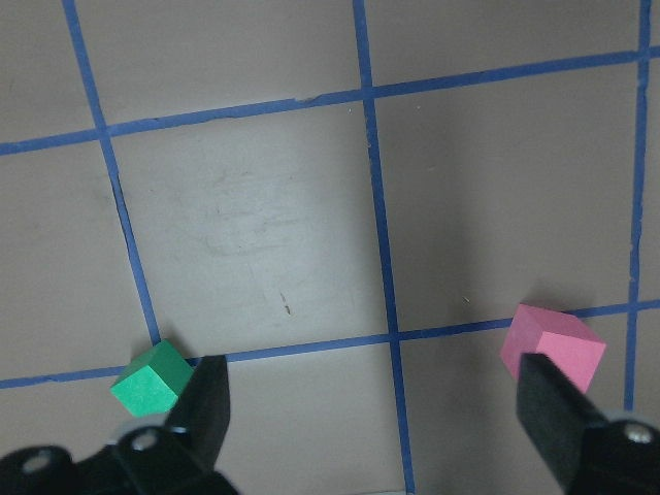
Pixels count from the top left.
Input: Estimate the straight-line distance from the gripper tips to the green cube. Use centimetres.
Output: 34.8cm
